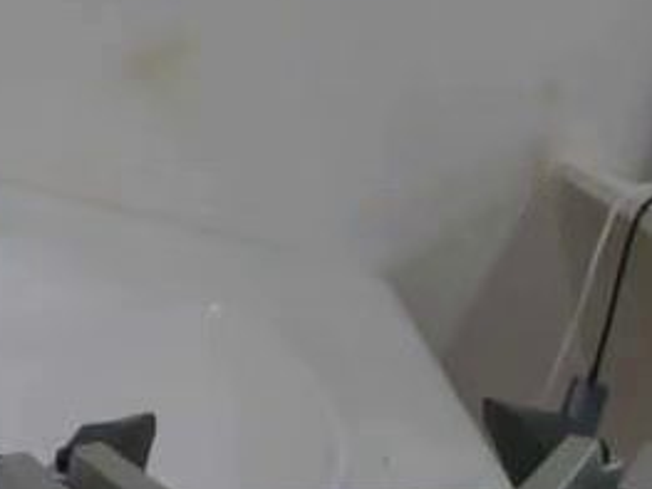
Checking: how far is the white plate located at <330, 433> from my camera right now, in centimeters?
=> About 43.0 cm.
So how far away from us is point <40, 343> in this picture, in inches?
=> About 18.0 in.
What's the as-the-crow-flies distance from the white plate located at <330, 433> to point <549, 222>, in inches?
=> About 18.3 in.
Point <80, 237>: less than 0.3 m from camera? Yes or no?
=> No.
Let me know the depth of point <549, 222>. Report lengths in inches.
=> About 32.4 in.
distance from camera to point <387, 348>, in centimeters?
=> About 62.7 cm.
